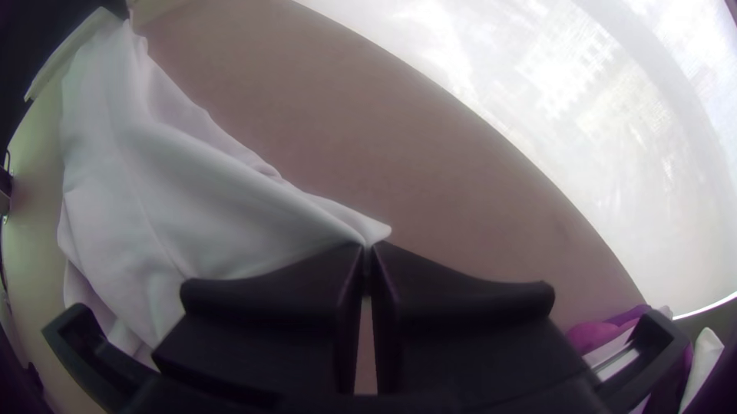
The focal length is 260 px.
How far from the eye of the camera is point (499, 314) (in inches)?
1.44

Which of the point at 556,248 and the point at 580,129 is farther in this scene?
the point at 580,129

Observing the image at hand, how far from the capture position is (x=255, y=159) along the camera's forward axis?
0.648 ft

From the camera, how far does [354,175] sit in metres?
0.202

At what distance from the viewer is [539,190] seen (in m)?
0.218

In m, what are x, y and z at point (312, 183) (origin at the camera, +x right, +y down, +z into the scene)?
(-0.043, 0.006, 0.195)

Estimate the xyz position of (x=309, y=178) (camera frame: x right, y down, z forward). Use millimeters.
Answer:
(-45, 2, 196)

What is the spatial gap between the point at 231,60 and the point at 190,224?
188mm

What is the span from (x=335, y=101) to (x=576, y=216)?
273mm

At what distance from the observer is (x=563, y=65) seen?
0.880 ft

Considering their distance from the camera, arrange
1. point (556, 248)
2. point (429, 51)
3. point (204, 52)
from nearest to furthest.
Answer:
point (556, 248) → point (204, 52) → point (429, 51)

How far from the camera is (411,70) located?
0.263m

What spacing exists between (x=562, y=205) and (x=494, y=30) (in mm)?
263

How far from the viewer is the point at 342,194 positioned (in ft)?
0.637

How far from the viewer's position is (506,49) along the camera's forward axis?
319mm

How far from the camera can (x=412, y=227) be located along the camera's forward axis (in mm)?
189

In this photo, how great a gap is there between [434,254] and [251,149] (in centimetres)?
16.5

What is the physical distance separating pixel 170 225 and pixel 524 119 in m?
0.452

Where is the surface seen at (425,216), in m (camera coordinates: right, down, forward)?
(0.042, 0.031, 0.194)

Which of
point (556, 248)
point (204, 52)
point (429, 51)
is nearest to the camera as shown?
point (556, 248)

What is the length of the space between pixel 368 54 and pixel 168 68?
24.9 centimetres
